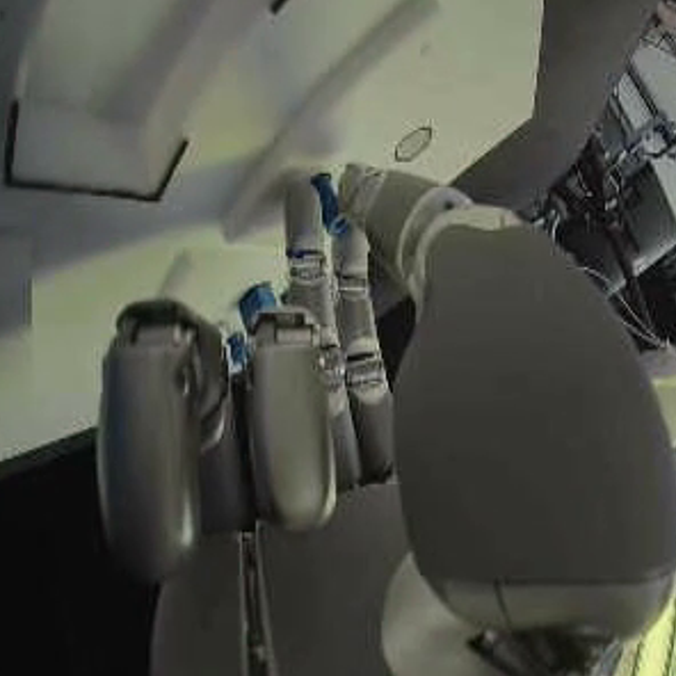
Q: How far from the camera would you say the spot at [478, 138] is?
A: That's 17.4 cm.
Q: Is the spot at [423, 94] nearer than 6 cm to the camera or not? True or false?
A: false
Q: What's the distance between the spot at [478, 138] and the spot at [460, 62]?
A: 8.6 cm or so.
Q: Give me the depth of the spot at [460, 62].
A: Depth: 10.2 cm.
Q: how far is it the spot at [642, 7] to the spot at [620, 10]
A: It comes to 3.7 cm.
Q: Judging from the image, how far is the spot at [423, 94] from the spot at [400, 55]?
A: About 3.0 cm apart.
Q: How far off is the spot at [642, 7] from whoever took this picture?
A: The depth is 8.5 cm.
